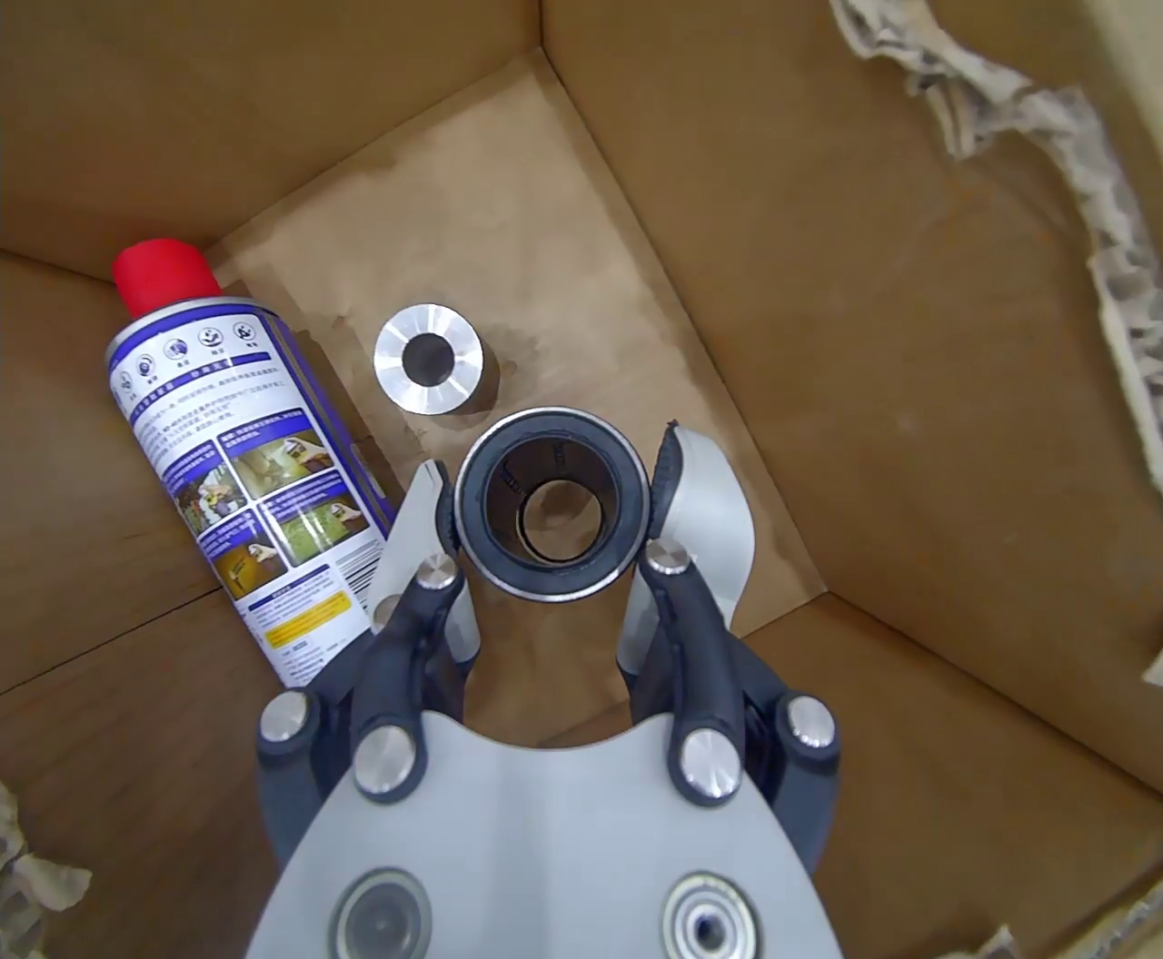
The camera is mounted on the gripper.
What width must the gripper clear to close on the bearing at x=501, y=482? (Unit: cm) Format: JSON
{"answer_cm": 4.9}
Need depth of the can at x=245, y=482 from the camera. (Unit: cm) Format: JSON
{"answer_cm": 13.9}
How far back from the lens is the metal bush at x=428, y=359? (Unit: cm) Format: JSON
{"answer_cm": 15.5}
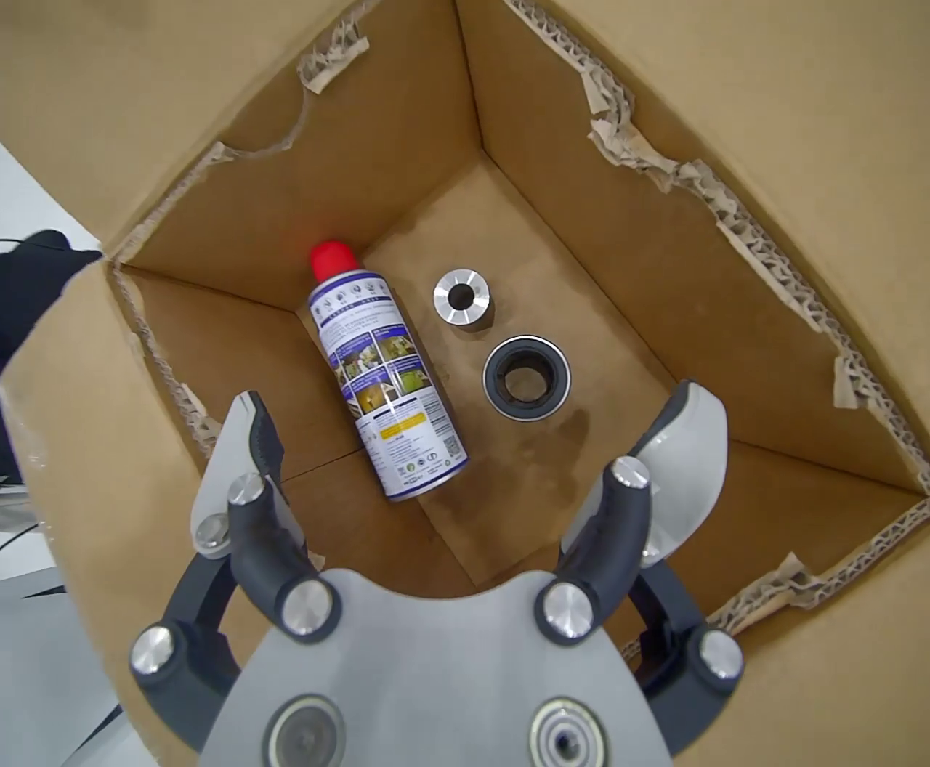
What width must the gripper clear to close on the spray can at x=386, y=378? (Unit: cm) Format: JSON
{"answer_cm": 5.9}
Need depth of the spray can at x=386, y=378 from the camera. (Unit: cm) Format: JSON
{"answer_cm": 23.0}
